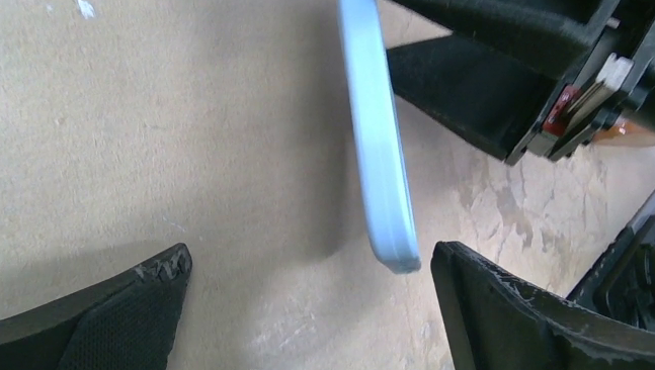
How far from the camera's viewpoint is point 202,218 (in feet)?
0.540

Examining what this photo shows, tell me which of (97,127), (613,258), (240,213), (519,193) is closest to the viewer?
(97,127)

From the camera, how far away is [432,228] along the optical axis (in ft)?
0.796

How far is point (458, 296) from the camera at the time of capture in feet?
0.441

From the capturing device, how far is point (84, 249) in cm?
14.0

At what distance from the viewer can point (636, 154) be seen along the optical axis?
0.481 metres

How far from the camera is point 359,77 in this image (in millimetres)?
127

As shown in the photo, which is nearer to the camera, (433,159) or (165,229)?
(165,229)

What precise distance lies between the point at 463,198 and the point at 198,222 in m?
0.166

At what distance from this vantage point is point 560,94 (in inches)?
5.90

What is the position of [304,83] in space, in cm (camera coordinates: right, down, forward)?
(-1.1, -4.9, 20.8)

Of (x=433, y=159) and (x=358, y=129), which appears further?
(x=433, y=159)

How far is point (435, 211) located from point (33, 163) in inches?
7.49

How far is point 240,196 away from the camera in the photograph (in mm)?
176

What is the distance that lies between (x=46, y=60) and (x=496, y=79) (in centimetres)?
17.7

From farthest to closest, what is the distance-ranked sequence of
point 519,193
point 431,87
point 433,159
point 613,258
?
point 613,258 → point 519,193 → point 433,159 → point 431,87

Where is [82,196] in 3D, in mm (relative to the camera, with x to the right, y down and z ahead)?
(-79, 4, 142)

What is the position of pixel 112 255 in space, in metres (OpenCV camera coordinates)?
(-0.070, 0.023, 0.144)

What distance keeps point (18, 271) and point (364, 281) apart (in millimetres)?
134

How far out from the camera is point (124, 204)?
14.9 centimetres

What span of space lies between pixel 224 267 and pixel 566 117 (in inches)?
5.30

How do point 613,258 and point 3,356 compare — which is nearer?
point 3,356

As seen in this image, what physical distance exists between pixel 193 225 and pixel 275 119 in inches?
2.37
